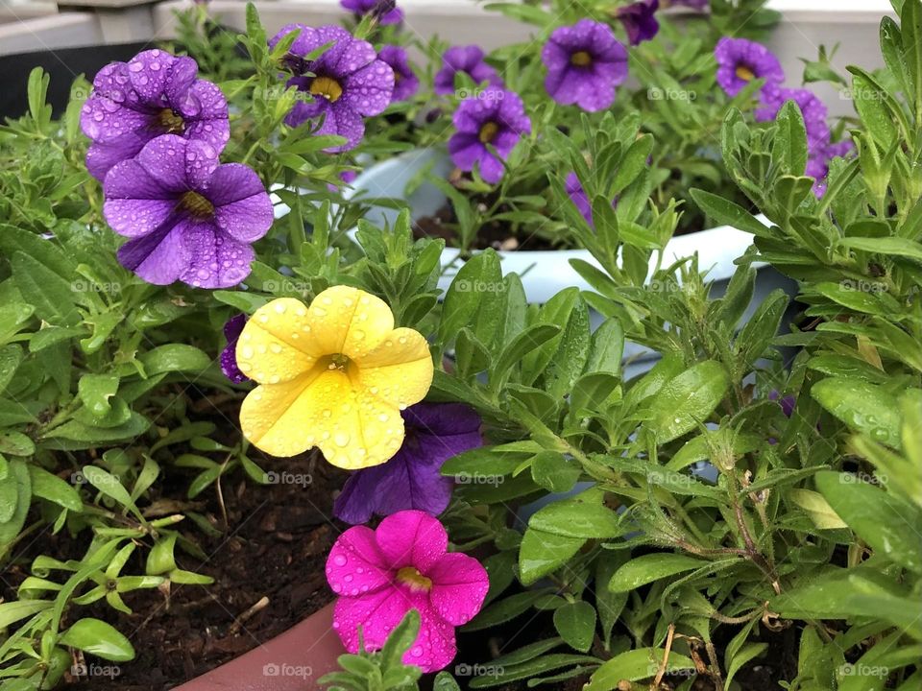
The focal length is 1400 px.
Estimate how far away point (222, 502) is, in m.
0.28
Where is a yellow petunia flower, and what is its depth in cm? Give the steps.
Location: (330, 376)
Edge pixels: (240, 369), (430, 382)
Size in the image = √((430 - 240)² + (382 - 369)²) = 190 px
Real size ≈ 3.0 cm
Depth = focal length · real size / size in the image = 1400 · 3.0 / 190 = 22.1 cm
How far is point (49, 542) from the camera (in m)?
0.27
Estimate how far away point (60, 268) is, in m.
0.26
